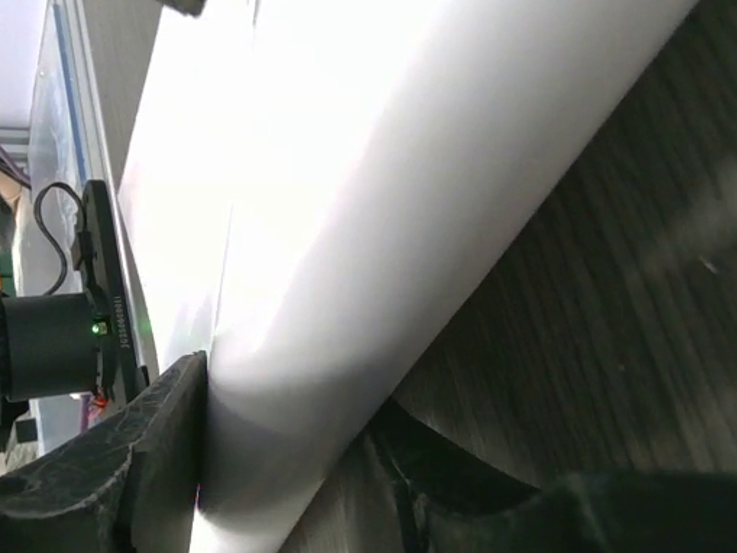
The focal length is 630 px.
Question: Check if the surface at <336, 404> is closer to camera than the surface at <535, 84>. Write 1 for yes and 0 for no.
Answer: 0

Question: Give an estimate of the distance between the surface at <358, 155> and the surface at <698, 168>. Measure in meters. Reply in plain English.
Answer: Roughly 0.054 m in a straight line.

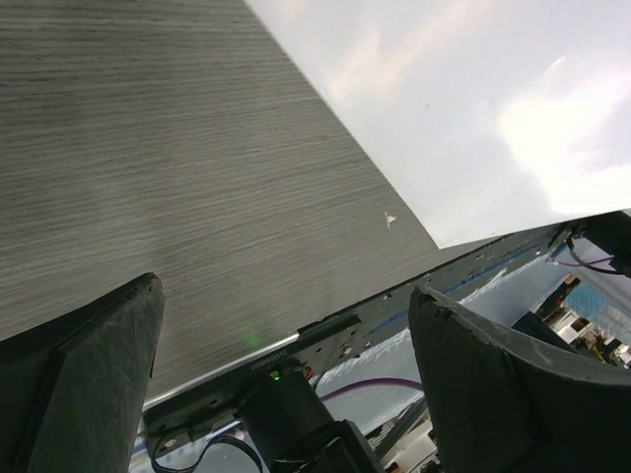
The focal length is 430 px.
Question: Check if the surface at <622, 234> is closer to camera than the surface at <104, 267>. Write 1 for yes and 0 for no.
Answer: 0

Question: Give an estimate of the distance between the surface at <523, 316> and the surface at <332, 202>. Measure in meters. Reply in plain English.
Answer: Roughly 0.954 m in a straight line.

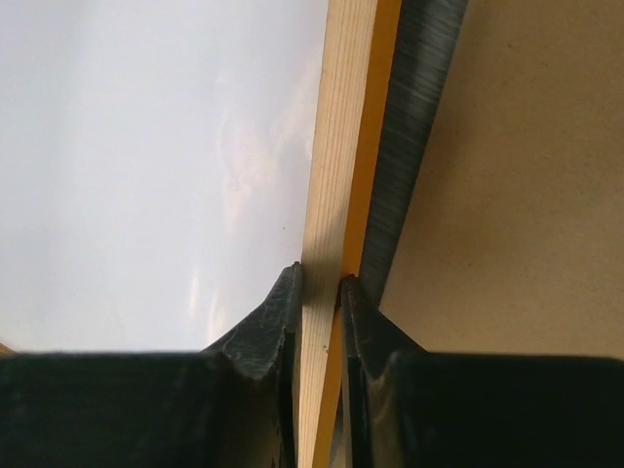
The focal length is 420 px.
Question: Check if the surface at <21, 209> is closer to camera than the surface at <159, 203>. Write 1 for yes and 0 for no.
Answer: 0

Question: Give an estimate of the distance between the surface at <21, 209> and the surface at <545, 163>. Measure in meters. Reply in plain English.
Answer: Roughly 0.300 m in a straight line.

